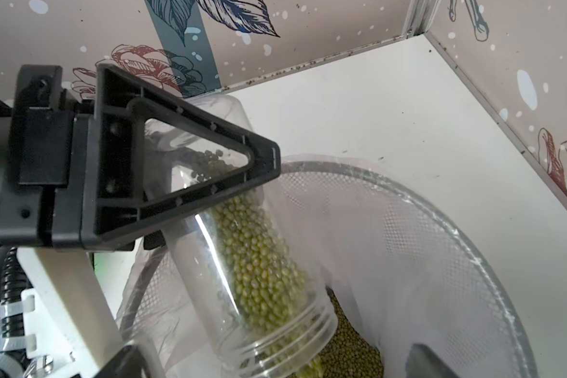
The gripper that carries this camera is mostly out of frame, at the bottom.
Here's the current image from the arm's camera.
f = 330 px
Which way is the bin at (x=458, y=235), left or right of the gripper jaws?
right
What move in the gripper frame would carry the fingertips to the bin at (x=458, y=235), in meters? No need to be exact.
right by 0.12, then down by 0.04, then forward by 0.11
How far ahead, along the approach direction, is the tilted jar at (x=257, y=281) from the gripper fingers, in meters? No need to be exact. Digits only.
0.05
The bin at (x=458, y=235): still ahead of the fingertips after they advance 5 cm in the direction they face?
Yep
